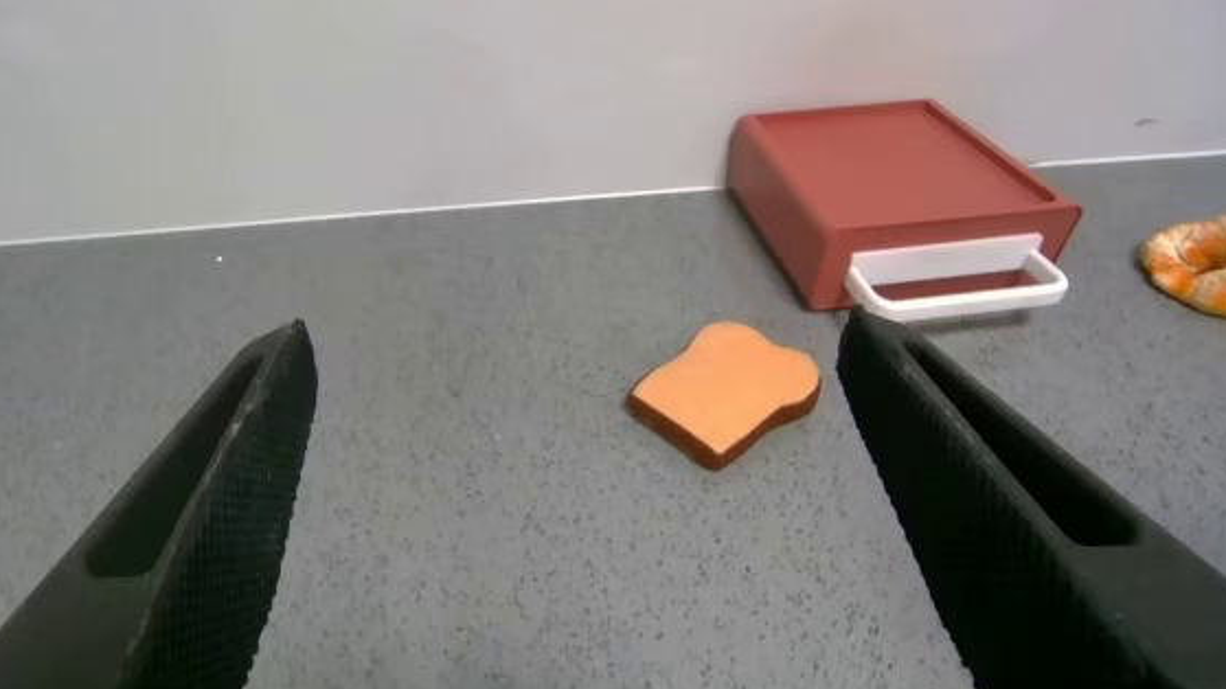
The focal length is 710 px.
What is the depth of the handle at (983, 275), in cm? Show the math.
Physical size ≈ 15.6 cm
Opposite edges: (850, 290), (1057, 268)
Size in the image = √((1057 − 850)² + (290 − 268)²) = 208 px
Distance = focal length × physical size / size in the image = 710 × 15.6 / 208 = 53.2 cm
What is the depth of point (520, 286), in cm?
61.5
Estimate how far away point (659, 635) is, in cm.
37.6
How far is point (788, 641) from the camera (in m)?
0.37
